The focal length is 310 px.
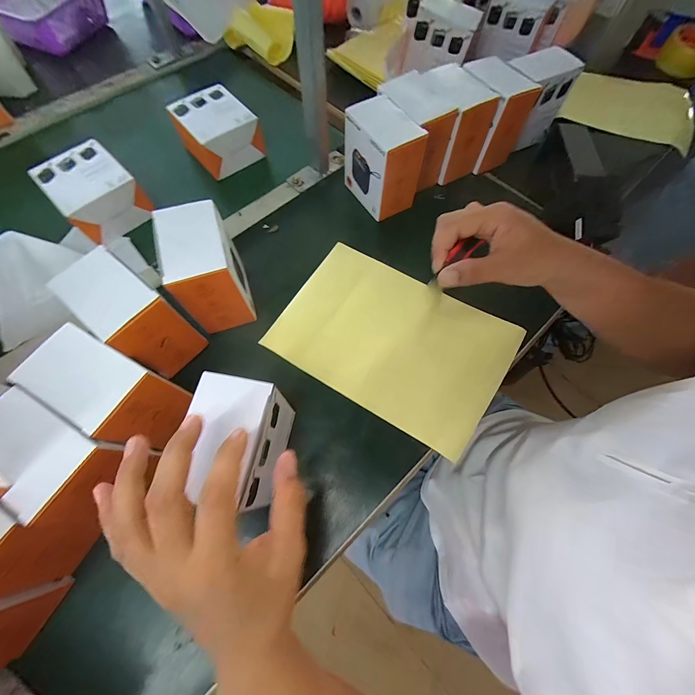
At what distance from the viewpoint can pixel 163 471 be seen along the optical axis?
183mm

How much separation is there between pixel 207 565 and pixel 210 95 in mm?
627

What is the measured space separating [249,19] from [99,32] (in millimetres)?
315

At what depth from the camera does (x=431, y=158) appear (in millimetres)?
458

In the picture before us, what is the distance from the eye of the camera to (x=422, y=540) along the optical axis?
440 mm

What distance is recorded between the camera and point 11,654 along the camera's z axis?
26.5 centimetres

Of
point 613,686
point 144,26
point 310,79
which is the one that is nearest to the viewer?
point 613,686

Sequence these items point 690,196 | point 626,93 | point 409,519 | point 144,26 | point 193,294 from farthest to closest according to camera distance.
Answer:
point 144,26 → point 626,93 → point 690,196 → point 409,519 → point 193,294

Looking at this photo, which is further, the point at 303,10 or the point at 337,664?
the point at 337,664

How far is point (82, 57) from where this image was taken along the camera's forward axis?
0.62m

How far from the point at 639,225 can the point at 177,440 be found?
847 millimetres

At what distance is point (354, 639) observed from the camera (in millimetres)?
852

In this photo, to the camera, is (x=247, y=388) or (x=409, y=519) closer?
(x=247, y=388)

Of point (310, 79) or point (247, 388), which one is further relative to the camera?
point (310, 79)

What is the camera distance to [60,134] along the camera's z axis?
568mm

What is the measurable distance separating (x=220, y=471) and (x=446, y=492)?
34.8 cm

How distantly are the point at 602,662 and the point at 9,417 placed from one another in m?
0.42

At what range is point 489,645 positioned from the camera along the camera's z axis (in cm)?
35.8

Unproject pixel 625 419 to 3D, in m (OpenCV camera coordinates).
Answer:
(0.234, 0.060, 0.263)

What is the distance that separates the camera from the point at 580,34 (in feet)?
2.39

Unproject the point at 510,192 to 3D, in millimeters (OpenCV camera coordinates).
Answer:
(261, -249, 501)

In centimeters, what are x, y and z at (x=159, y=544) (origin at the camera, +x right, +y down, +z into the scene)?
(-10.1, 10.6, 16.7)

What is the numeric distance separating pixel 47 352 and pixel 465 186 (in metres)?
0.57
